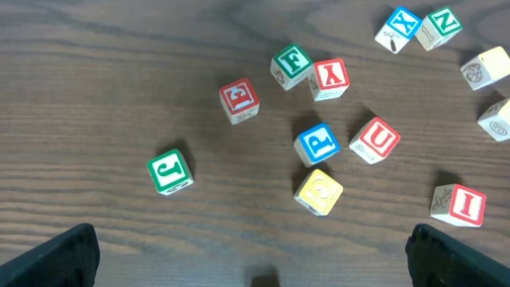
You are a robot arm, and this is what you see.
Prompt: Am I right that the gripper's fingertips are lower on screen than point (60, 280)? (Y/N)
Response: N

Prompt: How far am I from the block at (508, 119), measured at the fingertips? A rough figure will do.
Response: approx. 0.33 meters

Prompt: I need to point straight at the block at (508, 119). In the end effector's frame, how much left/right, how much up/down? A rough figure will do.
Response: 0.25 meters to the right / 0.05 meters down

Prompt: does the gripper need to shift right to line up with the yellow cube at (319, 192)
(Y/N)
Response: Y

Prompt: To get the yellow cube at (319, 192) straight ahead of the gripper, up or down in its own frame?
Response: down

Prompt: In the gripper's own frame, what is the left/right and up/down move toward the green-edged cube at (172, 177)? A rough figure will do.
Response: 0.07 meters to the left / 0.09 meters down

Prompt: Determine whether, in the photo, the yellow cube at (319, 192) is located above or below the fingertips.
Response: above

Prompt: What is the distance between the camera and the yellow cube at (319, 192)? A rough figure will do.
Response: approx. 0.28 meters

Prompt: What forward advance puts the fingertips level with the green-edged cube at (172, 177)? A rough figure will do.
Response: approx. 0.16 meters

